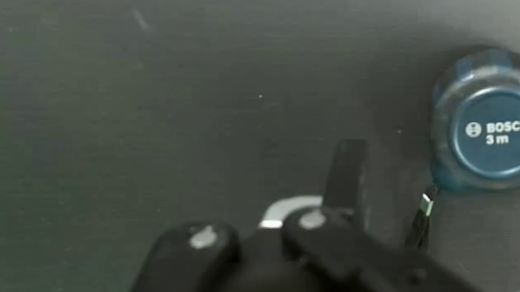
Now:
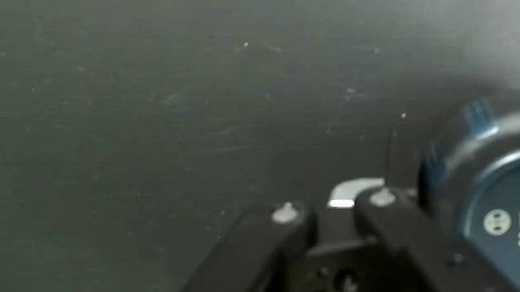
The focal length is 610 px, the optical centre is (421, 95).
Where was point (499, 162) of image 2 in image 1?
moved
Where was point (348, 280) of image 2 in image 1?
on the gripper
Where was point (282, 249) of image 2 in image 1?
on the gripper
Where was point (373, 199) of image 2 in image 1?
on the gripper
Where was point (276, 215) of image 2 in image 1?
on the gripper
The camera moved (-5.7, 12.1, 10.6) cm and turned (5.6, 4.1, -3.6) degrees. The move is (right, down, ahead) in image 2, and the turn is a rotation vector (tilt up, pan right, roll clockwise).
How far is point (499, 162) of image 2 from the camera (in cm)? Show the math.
Match in image 1: it moved, so can't triangulate
Estimated depth ≈ 14.6 cm
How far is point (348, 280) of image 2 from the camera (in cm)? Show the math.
Match in image 1: it moves with the camera, so can't triangulate
Estimated depth ≈ 11.7 cm
